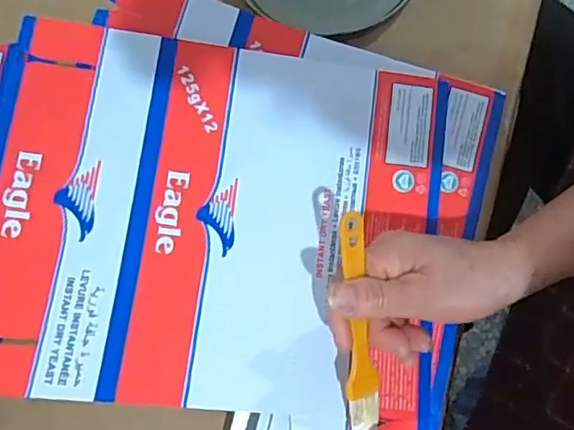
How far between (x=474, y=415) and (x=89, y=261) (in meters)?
0.384

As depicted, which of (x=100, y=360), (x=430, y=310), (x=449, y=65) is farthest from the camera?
(x=449, y=65)

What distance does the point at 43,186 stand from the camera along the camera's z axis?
373 millimetres

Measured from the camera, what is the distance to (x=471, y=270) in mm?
314

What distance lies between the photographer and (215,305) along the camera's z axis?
1.212ft

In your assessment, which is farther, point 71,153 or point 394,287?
point 71,153

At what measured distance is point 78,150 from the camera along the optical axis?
37.7cm

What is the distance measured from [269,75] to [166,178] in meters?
0.099

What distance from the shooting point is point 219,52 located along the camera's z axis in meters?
0.390

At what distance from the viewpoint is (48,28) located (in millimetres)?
382

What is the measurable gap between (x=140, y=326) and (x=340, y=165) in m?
0.164

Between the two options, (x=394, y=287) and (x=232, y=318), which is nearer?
(x=394, y=287)

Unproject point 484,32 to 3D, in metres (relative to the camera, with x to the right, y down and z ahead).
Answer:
(0.172, -0.159, 0.463)

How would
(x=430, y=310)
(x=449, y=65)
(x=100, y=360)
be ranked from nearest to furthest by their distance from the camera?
(x=430, y=310) → (x=100, y=360) → (x=449, y=65)

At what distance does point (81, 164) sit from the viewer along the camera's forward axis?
0.376 m

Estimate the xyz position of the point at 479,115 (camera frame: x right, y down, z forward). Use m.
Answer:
(0.142, -0.073, 0.397)

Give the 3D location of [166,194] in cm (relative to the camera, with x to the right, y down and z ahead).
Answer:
(-7.7, -1.5, 38.0)

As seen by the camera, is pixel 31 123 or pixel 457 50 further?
pixel 457 50

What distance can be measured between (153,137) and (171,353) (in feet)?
0.456

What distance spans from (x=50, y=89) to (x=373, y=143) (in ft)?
0.711

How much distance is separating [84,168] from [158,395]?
0.149m

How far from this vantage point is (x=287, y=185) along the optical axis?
386mm

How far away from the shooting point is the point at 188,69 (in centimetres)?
38.8
